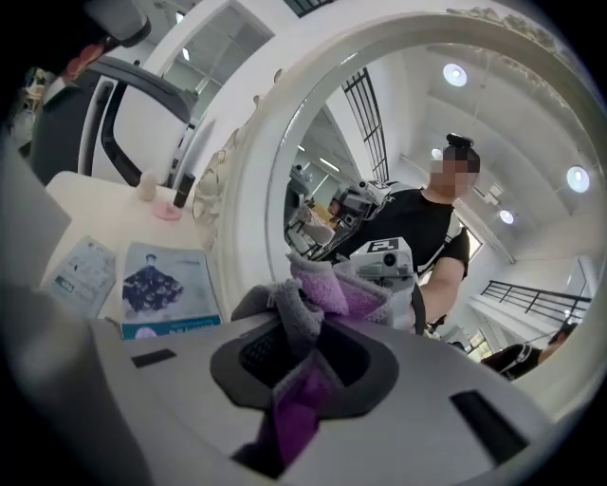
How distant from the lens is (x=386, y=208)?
0.484 m

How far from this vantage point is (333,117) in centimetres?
219.9

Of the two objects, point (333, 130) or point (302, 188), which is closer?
point (302, 188)

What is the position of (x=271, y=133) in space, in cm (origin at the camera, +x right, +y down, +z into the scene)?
(-4.1, -12.8, 14.4)

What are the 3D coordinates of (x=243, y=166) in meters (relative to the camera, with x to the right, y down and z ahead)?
(-0.068, -0.080, 0.137)

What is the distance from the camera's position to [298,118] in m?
0.161

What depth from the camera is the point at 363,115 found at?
2.512 m

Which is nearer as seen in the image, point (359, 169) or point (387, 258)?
point (387, 258)

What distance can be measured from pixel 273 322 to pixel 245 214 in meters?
0.102

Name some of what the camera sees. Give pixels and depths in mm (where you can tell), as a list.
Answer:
- mirror (408,162)
- cloth (318,305): 91 mm

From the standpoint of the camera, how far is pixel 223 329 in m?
0.065

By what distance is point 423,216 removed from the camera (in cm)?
42.4

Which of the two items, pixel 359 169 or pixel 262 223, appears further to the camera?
pixel 359 169

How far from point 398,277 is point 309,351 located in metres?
0.139

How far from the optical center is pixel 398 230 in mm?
445

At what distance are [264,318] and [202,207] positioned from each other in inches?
8.27

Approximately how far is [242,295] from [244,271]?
0.068 feet

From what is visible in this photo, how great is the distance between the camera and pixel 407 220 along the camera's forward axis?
1.453 ft
